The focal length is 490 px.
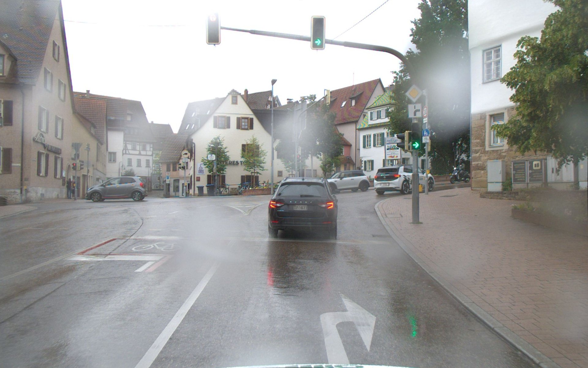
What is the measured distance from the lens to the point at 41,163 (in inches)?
1482

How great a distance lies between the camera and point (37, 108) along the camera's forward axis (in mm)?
35954

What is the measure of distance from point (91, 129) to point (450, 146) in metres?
39.9

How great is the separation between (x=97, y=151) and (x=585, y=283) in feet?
183

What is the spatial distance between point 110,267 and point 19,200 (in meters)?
30.8

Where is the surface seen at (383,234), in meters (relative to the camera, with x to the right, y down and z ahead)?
(2.37, 1.42, 13.77)

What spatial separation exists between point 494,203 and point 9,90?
3261 centimetres

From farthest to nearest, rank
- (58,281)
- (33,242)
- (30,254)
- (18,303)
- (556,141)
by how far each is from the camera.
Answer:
1. (556,141)
2. (33,242)
3. (30,254)
4. (58,281)
5. (18,303)

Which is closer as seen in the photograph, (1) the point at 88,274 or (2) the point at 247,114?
(1) the point at 88,274

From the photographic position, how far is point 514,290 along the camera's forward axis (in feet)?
22.8

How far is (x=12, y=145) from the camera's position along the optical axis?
34678mm

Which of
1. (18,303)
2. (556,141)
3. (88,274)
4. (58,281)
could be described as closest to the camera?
(18,303)

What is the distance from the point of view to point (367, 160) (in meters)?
67.2

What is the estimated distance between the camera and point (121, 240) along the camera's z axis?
11648mm

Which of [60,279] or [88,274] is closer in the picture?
[60,279]

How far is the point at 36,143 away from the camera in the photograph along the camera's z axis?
35.9 m

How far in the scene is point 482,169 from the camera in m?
24.6

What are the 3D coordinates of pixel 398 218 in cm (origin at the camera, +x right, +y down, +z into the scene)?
(341, 121, 1684)

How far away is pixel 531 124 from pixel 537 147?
124 cm

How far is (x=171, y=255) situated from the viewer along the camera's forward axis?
9737 mm

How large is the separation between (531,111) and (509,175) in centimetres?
1101

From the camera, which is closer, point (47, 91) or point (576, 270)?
point (576, 270)

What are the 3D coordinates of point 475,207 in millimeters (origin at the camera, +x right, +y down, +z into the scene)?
(6891, 991, 19336)
